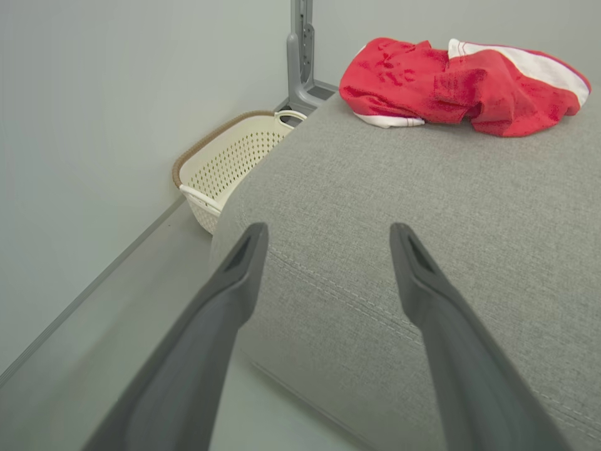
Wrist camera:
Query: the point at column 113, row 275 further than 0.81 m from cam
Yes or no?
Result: no
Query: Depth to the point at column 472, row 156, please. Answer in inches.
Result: ~10.8 in
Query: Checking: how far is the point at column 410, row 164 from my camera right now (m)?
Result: ~0.273 m
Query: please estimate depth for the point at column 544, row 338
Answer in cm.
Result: ~18.8 cm
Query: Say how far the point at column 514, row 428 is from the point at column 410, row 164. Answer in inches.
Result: ~9.8 in
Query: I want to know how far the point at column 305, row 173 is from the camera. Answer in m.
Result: ~0.280 m
